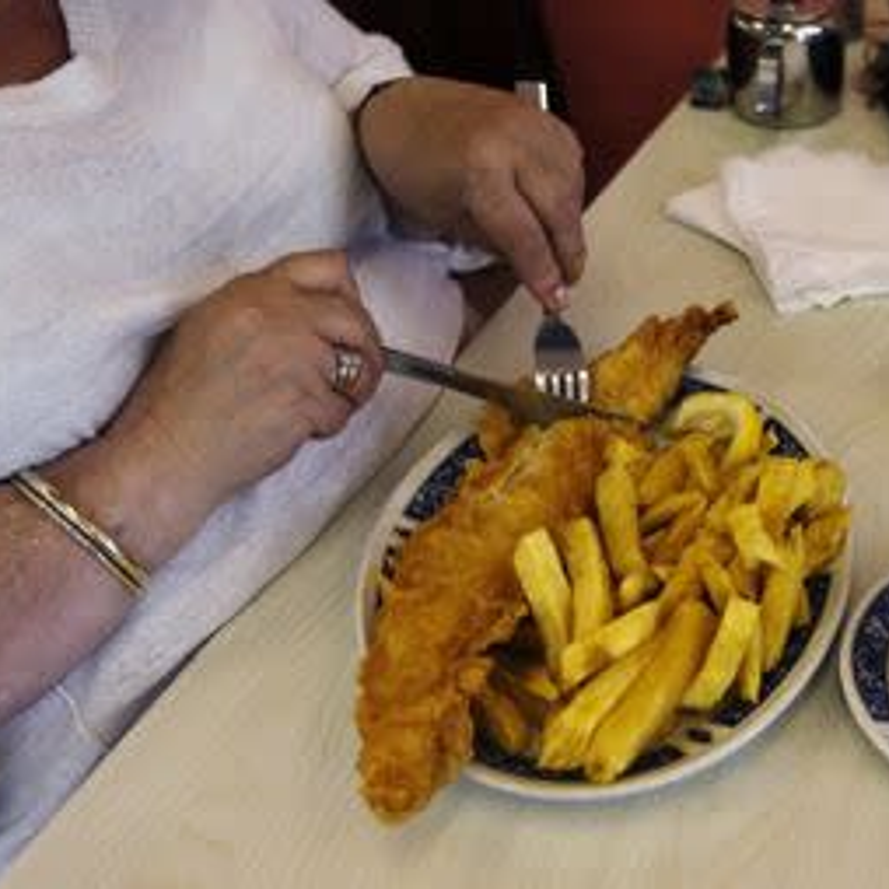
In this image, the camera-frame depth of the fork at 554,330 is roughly 42.7 in.
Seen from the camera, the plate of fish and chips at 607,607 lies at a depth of 34.2 in.
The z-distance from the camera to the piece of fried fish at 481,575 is 34.6 in.
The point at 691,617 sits 33.8 in from the camera.
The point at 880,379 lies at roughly 42.4 in from the camera.
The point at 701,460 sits 37.1 in from the camera.
